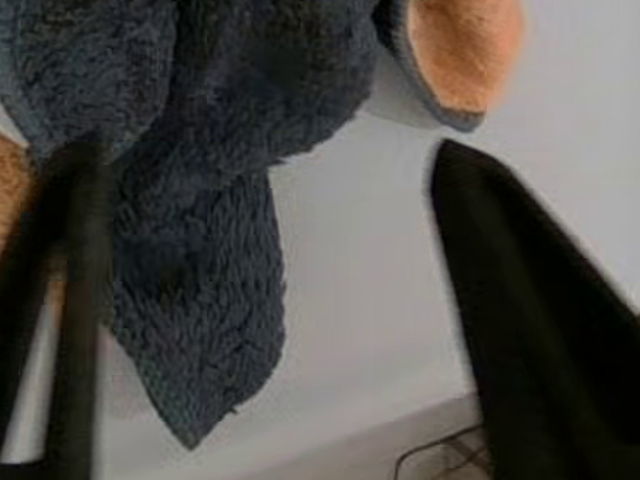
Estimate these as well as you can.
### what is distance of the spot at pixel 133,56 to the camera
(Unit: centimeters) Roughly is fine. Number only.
16

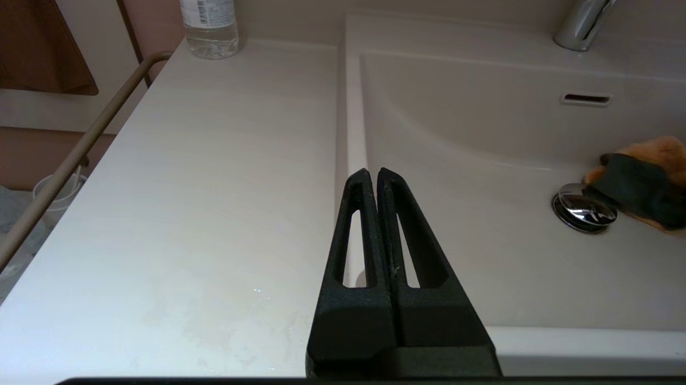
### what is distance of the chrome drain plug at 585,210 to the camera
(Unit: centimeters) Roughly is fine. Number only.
42

